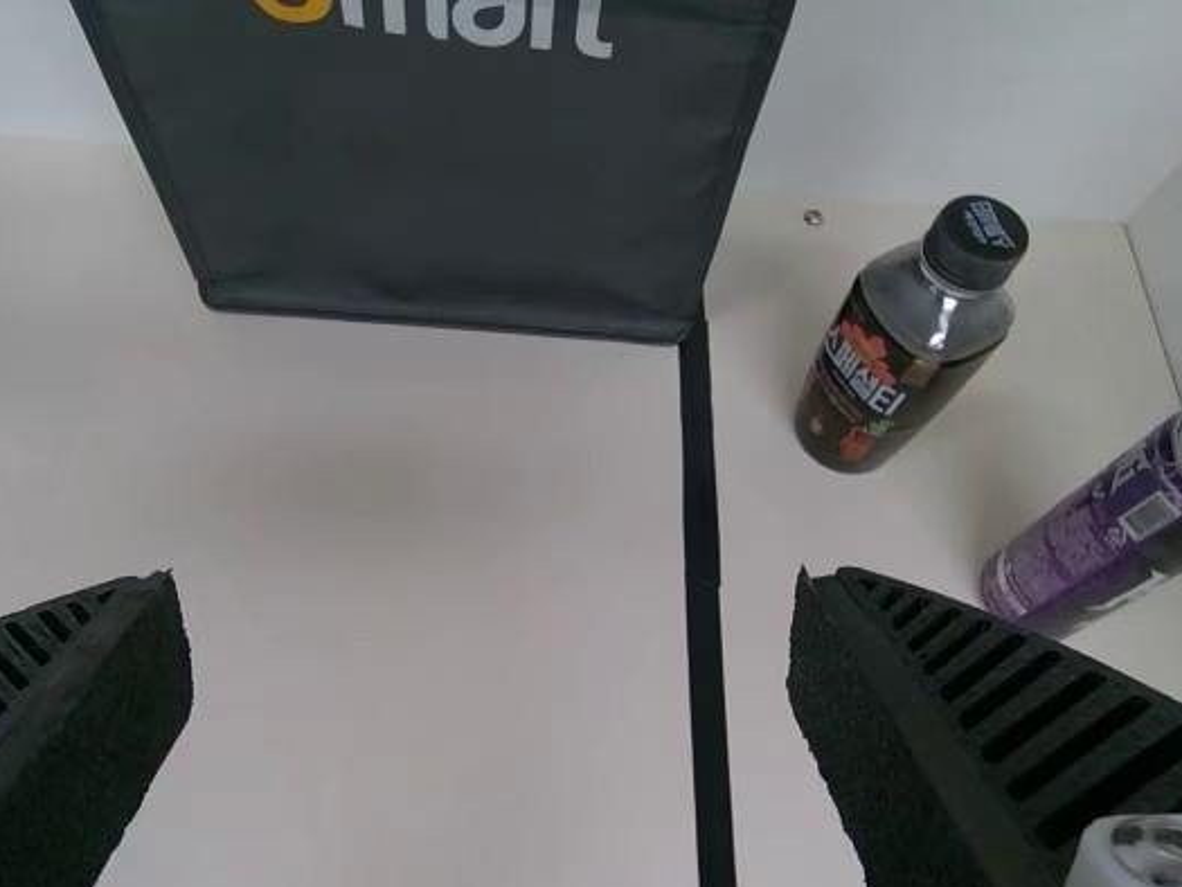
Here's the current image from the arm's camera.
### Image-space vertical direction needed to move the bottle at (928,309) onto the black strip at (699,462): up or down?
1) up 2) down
2

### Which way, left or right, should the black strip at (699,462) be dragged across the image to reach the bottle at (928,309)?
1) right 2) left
1

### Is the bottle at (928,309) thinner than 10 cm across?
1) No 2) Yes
2

